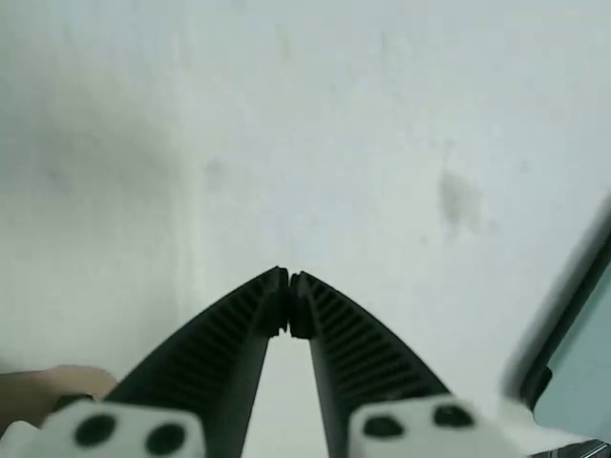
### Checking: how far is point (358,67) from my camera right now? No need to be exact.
19 centimetres or so.

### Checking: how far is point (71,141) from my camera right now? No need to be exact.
17 centimetres or so.

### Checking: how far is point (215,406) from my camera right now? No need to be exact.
8 centimetres or so.

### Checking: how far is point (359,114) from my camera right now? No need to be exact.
19 centimetres or so.

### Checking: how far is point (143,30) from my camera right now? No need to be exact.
16 centimetres or so.

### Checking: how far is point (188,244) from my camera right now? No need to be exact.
19 centimetres or so.

